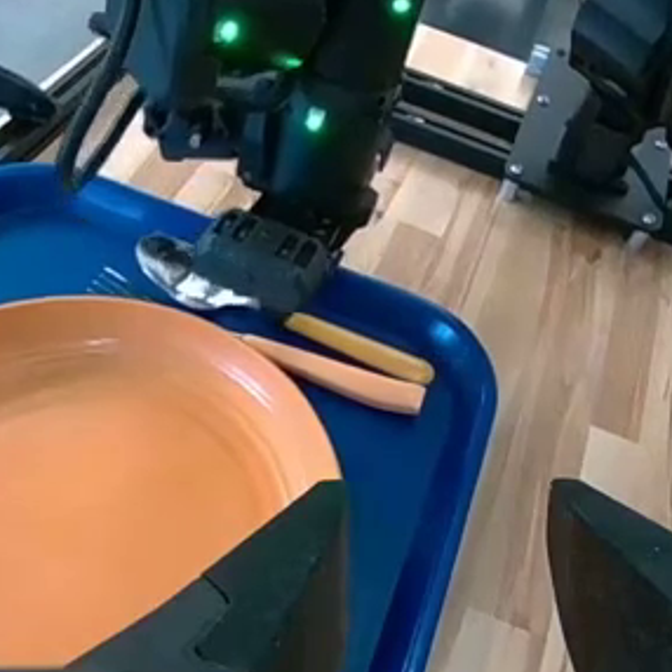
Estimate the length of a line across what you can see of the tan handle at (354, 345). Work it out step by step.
True size ~ 9.6 cm
Edges: (287, 319), (433, 377)
Size in the image = sqrt((433 - 287)**2 + (377 - 319)**2) = 157 px
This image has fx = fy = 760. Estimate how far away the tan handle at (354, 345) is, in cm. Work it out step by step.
Depth = focal length * true size / size in the image = 760 * 9.6 / 157 = 46.5 cm
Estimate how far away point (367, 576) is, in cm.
39.1
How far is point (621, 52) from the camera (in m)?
0.490
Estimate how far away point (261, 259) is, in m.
0.339
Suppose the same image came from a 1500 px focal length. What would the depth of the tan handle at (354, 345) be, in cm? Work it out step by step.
Depth = focal length * true size / size in the image = 1500 * 9.6 / 157 = 91.7 cm
